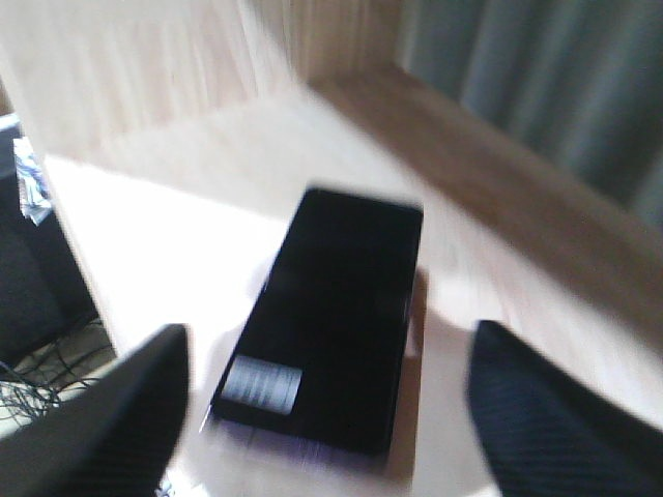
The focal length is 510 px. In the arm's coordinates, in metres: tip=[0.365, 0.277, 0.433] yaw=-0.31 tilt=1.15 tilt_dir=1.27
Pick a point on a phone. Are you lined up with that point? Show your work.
Phone: at (326, 315)
Where the gripper would land, going straight down: below the picture
Gap right in the picture ≈ -0.001 m
Gap up in the picture ≈ 0.086 m
Picture right, in the arm's axes = (cos(yaw), sin(yaw)) = (cos(-0.31), sin(-0.31)) = (0.952, -0.305)
Picture up, in the arm's axes = (-sin(yaw), cos(yaw)) = (0.305, 0.952)
Move = gap right × picture right + gap up × picture up = -0.001 × (0.952, -0.305) + 0.086 × (0.305, 0.952) = (0.025, 0.082) m
New position = tip + move = (0.365, 0.277) + (0.025, 0.082) = (0.390, 0.359) m
Length of the move = √(0.025² + 0.082²) = 0.086 m
Lined up (within 0.02 m)? 0.086 ≥ 0.02, so no
